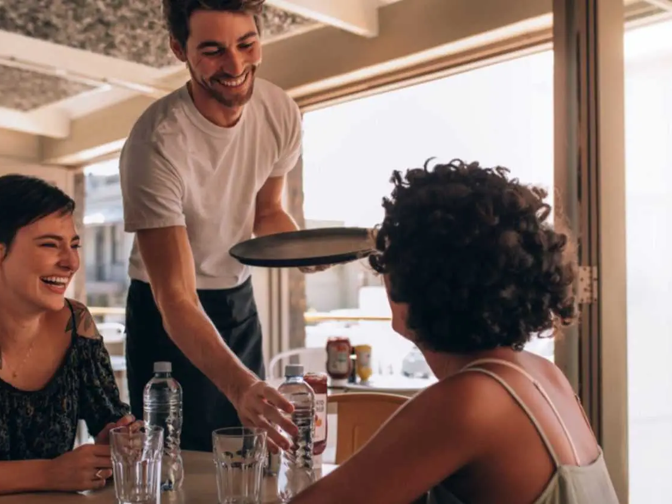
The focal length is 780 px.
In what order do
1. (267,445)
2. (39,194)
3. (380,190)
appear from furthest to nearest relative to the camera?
1. (380,190)
2. (39,194)
3. (267,445)

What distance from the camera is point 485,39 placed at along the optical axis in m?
2.94

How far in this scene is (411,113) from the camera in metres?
3.67

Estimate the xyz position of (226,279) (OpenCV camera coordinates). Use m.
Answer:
(-0.25, 0.06, 1.79)

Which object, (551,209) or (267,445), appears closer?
(551,209)

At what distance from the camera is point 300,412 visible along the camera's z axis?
1301 mm

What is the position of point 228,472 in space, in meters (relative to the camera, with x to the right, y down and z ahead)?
(-0.15, 0.32, 1.11)

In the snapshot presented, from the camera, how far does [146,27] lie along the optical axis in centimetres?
350

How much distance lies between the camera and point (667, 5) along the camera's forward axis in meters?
2.41

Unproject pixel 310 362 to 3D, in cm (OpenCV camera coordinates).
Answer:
(-13, 57, 403)

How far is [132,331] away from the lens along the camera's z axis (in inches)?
71.2

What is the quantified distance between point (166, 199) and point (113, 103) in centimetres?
371

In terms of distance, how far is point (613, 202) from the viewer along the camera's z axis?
2.15m

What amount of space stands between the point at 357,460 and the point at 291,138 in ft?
3.76

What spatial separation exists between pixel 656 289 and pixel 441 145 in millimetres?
1425

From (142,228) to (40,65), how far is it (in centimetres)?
266

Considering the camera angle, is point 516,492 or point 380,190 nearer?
point 516,492

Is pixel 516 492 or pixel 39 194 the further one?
pixel 39 194

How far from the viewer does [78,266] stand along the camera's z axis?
5.26 ft

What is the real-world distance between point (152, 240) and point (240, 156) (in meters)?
0.33

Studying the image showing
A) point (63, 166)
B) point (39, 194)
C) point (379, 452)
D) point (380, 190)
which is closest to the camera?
point (379, 452)

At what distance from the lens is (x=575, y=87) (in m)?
2.13

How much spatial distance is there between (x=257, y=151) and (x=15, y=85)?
3236mm
